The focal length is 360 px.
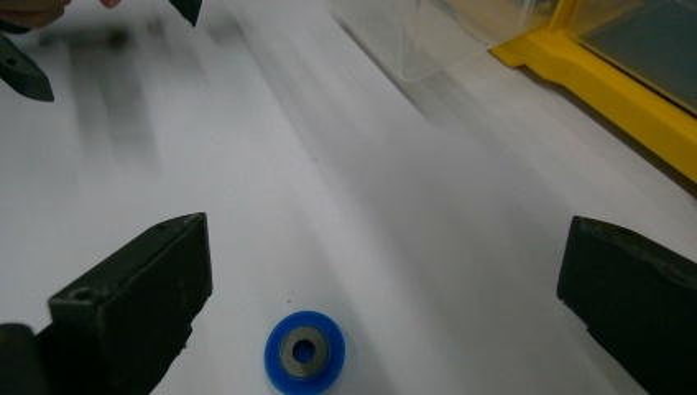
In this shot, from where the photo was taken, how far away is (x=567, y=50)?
0.579ft

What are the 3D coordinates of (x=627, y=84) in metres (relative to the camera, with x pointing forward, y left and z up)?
(0.160, -0.126, 0.051)

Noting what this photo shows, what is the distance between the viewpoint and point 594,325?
8.0 centimetres

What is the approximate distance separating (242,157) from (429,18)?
0.371 ft

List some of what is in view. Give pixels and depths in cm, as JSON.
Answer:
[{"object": "small blue disc", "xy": [303, 353], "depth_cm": 12.9}]

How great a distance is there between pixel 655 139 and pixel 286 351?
6.93 inches

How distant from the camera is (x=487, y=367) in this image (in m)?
0.125

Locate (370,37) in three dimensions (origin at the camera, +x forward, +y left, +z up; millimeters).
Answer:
(237, -15, 106)

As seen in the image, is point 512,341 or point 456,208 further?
point 456,208

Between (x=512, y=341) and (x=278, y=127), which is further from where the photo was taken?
(x=278, y=127)

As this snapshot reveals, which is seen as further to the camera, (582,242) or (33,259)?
(33,259)

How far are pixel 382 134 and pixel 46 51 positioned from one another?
0.269m

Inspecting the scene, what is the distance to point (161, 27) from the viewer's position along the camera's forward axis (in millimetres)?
272

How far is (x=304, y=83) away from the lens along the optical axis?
0.219 metres

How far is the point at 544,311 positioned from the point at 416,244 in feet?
0.176

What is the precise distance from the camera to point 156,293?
0.067 metres

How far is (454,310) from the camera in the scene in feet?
0.448

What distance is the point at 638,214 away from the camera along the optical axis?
0.150 metres
